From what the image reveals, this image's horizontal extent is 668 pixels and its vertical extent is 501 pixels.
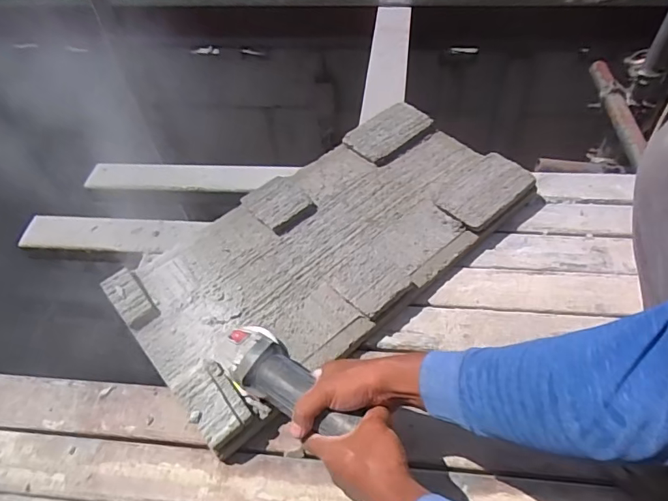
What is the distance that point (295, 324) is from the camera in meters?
0.721

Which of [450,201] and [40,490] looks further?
[450,201]

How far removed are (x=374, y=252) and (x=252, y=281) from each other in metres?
0.207

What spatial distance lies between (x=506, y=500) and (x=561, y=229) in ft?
1.562

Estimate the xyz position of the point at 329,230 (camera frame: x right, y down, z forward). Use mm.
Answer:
(-9, -35, 840)

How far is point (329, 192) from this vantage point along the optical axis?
89.7 cm

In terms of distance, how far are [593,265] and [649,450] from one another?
51.5 cm

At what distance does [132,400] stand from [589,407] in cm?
59.8

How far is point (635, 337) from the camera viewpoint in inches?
13.93

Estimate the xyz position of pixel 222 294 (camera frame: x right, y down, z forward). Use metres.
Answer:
(-0.180, 0.071, 0.764)

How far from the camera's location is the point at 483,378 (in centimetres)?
43.9

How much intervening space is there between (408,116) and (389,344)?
510mm

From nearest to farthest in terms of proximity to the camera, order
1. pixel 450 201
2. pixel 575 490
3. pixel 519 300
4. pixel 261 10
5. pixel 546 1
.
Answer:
pixel 575 490 < pixel 519 300 < pixel 450 201 < pixel 546 1 < pixel 261 10

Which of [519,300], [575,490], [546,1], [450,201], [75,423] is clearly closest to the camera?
[575,490]

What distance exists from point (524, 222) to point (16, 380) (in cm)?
87.4

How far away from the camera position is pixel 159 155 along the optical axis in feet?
7.158

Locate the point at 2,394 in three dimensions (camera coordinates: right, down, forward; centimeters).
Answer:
(-49.4, 21.6, 71.0)

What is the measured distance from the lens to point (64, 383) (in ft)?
2.350

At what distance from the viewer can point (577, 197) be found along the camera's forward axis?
89.4 cm

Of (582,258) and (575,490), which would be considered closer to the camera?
(575,490)

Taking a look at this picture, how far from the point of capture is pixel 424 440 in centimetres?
63.2

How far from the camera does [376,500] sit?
43.9cm
